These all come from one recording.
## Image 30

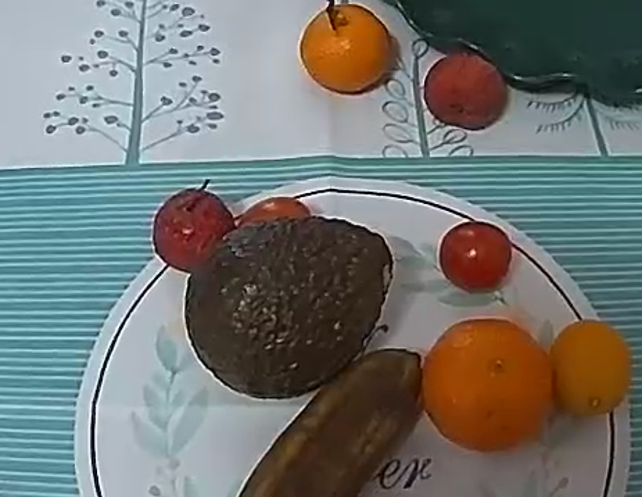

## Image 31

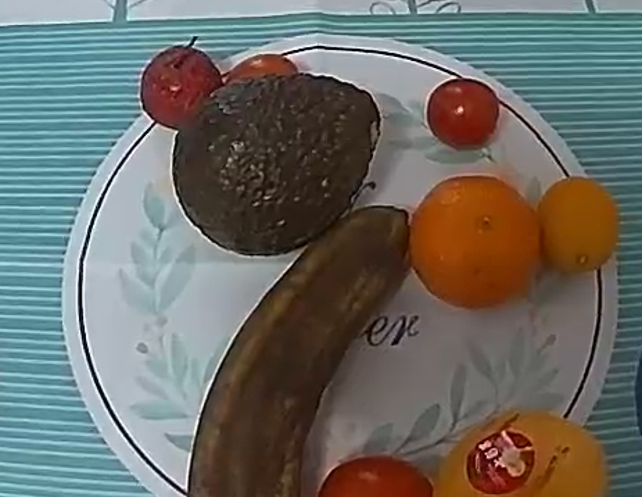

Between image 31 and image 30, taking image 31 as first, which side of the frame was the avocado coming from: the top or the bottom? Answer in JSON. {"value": "the top"}
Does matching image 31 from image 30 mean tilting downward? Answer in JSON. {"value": "yes"}
